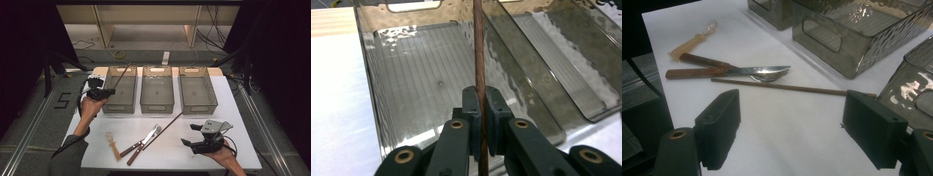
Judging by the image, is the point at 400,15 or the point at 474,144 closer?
the point at 474,144

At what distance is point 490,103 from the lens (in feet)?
0.281

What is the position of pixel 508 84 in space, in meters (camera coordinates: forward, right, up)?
(0.208, 0.054, 0.005)

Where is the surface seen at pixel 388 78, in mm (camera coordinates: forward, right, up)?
(223, -110, 13)

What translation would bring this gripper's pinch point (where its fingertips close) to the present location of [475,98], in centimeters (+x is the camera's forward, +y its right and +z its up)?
(-2.1, -0.5, 0.1)

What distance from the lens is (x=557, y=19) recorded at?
316 millimetres

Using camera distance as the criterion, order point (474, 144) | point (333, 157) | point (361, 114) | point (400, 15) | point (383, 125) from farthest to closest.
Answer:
1. point (400, 15)
2. point (361, 114)
3. point (333, 157)
4. point (383, 125)
5. point (474, 144)

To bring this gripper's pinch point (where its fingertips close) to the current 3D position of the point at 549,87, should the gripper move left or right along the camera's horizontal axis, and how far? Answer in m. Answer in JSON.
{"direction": "right", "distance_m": 0.090}

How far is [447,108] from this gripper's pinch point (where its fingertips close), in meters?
0.112

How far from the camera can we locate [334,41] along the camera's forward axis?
23.6 centimetres

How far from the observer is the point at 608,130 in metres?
0.253

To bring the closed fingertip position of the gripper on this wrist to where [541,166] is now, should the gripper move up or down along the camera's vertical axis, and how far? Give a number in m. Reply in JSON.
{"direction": "down", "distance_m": 0.017}

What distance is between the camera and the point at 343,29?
25.0 cm

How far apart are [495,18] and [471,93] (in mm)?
195

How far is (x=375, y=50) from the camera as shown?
0.236 m

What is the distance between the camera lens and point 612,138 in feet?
0.811

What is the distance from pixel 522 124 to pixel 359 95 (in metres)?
0.211

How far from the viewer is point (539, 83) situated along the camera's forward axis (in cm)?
20.4

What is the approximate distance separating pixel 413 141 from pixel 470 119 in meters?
0.138

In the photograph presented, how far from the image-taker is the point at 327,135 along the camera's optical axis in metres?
0.176

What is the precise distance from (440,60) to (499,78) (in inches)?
3.85

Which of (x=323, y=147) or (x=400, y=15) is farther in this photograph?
(x=400, y=15)

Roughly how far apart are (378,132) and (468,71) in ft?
0.539

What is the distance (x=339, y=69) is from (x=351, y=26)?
87 mm

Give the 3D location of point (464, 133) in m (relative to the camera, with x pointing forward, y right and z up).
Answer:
(0.066, -0.001, -0.019)

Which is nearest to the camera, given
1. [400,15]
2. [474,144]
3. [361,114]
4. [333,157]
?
[474,144]

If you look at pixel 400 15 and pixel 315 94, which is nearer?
pixel 315 94
